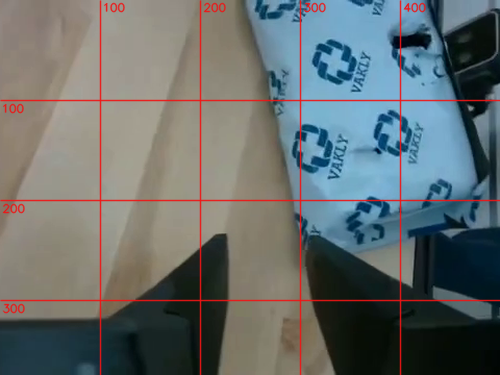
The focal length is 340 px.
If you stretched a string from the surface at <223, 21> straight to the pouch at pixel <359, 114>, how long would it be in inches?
Just about 3.7 in.
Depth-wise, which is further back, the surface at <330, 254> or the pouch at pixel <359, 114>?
The pouch at pixel <359, 114> is further.
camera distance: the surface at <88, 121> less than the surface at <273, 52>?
Yes.
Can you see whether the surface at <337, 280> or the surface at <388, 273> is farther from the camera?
The surface at <388, 273>, by depth.
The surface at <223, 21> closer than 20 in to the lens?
Yes.
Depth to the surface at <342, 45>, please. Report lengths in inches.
The camera is 7.2 in from the surface at <342, 45>.
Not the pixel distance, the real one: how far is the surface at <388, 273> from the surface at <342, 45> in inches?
roughly 5.7 in
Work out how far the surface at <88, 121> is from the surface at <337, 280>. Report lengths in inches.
About 4.9 in.
